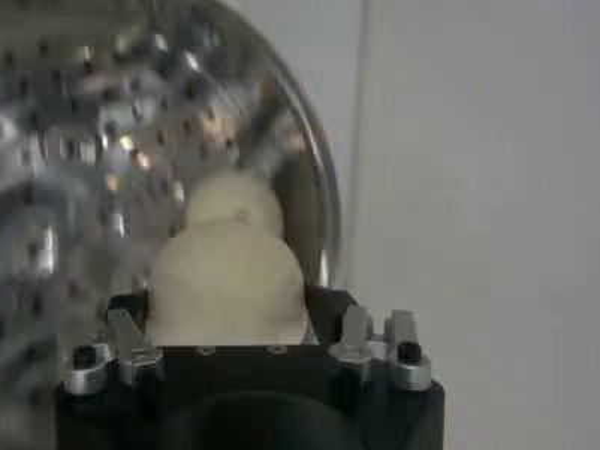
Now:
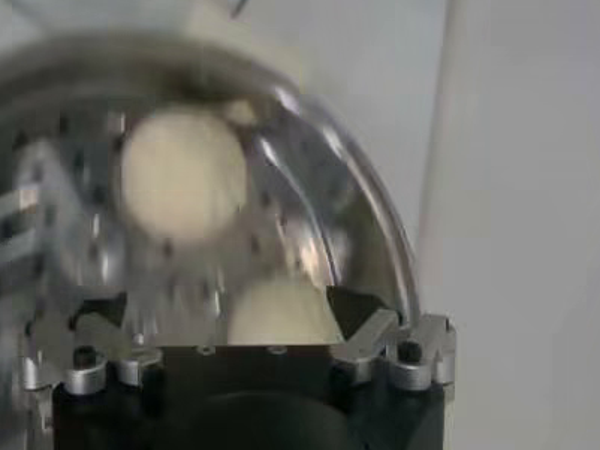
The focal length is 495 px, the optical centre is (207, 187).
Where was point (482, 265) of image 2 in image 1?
[397, 193]
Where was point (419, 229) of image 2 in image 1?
[347, 176]
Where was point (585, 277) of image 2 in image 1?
[469, 179]
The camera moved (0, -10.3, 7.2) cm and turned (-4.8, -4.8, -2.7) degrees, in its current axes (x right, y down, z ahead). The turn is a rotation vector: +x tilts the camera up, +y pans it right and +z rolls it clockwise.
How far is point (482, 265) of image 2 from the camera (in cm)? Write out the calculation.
In image 1: (397, 193)
Lens distortion: small
With the camera's turn undone = (397, 193) rotated by (4.8, 4.8, 2.7) degrees = (447, 161)
Disparity in y = 161 - 265 = -104 px
Pixels from centre = 161 - 187 = -26 px
Depth = (focal length * move down - pixels from centre * move ahead) / disparity = (495 * (-10.3) - (-26) * 7.2) / (-104) = (-5098.5 - (-187.2)) / (-104) = -4911.3 / (-104) = 47.2 cm
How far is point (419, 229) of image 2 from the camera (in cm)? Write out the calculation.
In image 1: (347, 176)
Lens distortion: small
With the camera's turn undone = (347, 176) rotated by (4.8, 4.8, 2.7) degrees = (395, 141)
Disparity in y = 141 - 229 = -88 px
Pixels from centre = 141 - 187 = -46 px
Depth = (focal length * move down - pixels from centre * move ahead) / disparity = (495 * (-10.3) - (-46) * 7.2) / (-88) = (-5098.5 - (-331.2)) / (-88) = -4767.3 / (-88) = 54.2 cm
